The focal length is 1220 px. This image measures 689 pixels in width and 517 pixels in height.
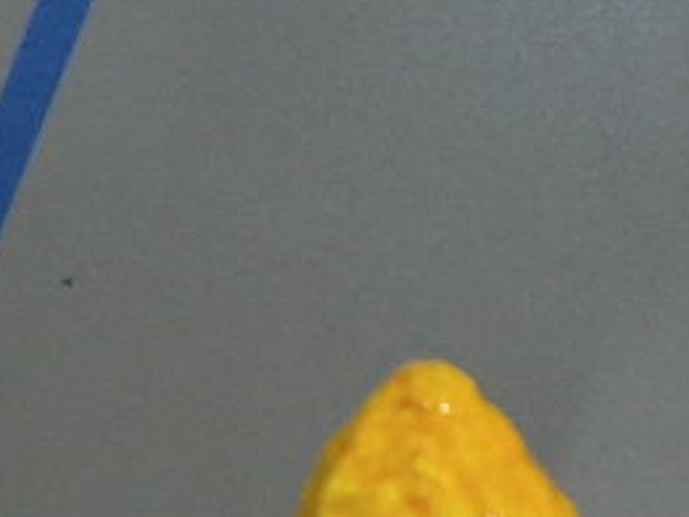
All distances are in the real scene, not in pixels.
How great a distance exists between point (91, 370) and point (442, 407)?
121 millimetres

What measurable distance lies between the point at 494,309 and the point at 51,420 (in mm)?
93

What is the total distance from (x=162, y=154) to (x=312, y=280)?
0.04 meters

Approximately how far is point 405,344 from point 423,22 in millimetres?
64

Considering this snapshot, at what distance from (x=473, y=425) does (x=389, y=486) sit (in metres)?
0.01

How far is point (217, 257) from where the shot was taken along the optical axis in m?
0.25

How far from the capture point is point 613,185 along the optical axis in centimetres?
25.0

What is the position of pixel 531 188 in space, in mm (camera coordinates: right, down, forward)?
(38, -14, 249)

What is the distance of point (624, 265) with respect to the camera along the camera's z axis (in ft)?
0.82

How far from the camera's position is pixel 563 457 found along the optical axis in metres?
0.25

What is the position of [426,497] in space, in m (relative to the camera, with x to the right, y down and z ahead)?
(0.009, 0.026, 0.130)

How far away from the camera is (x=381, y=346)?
24.7cm

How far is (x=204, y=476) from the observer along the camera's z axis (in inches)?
9.64

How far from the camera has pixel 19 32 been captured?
247mm

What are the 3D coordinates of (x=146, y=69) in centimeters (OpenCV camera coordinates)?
(-3.9, -3.7, 24.6)

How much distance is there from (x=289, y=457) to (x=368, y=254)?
44mm

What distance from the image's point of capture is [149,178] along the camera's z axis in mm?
246

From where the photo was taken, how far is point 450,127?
249mm
